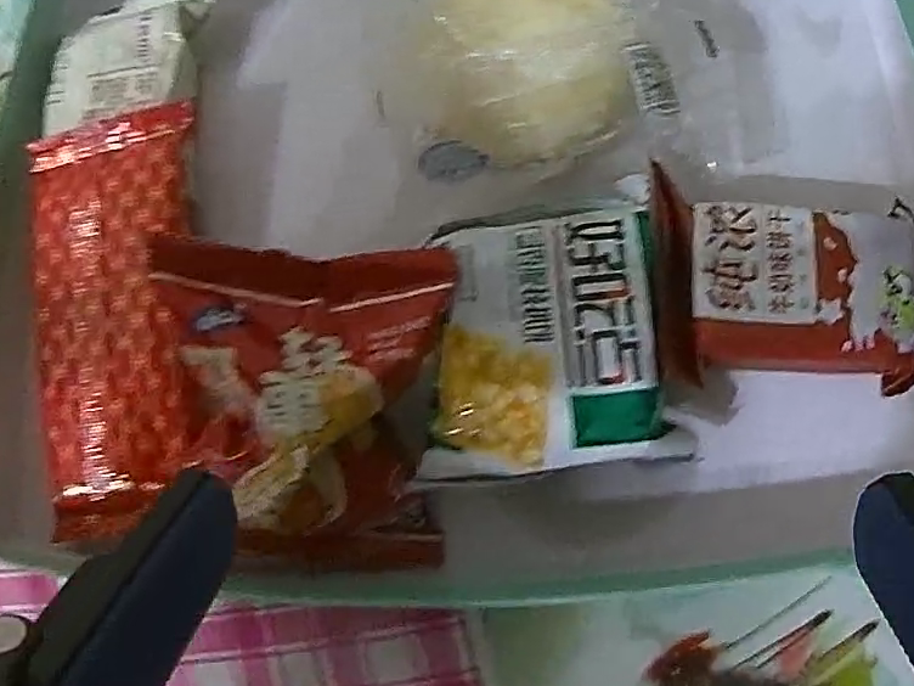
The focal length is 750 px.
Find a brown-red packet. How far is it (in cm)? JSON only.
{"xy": [765, 285], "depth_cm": 17.5}
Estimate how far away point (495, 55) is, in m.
0.171
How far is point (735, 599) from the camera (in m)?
0.175
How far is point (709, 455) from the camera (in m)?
0.186
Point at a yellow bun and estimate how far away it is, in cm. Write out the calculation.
Location: (528, 38)
Endpoints: (419, 58), (622, 54)
Apparent size = √((622 - 419)² + (58 - 54)²) = 203 px
Real size ≈ 4.9 cm
Distance from the camera = focal length × real size / apparent size = 750 × 4.9 / 203 = 18.1 cm
